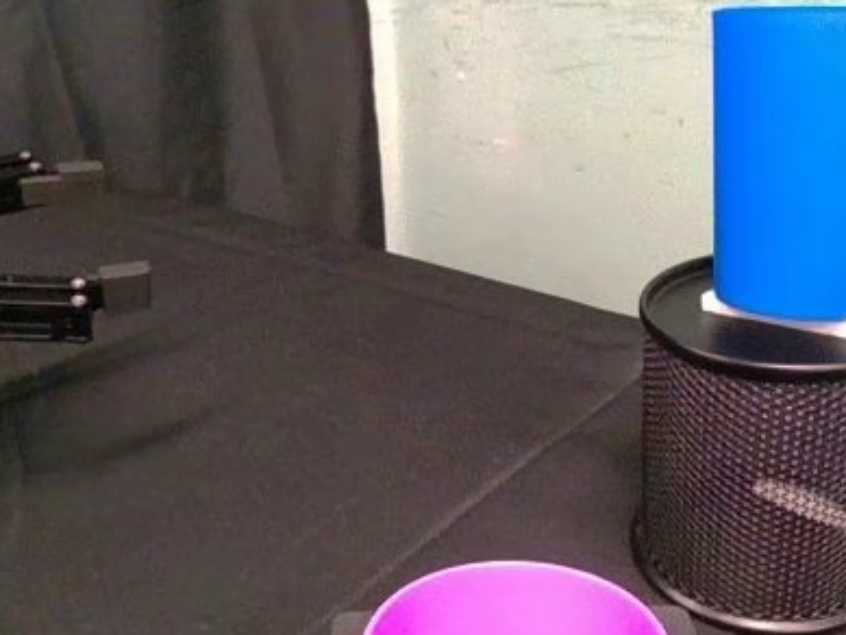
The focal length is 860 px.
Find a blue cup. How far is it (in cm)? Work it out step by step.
Position in the image: (823, 85)
Endpoints: (836, 5), (836, 320)
Span in pixels = 320 - 5 = 315 px
Actual span ~ 8.3 cm
Distance from the camera = focal length * actual span / span in pixels = 860 * 8.3 / 315 = 22.7 cm
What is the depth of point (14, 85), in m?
0.73
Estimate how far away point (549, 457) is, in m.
0.37
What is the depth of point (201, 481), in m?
0.37
